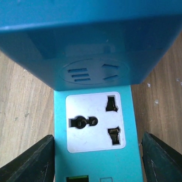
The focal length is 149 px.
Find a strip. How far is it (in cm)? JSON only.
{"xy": [95, 167], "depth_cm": 8.1}
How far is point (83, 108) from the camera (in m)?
0.088
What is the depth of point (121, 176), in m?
0.080
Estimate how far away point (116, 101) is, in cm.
9.0
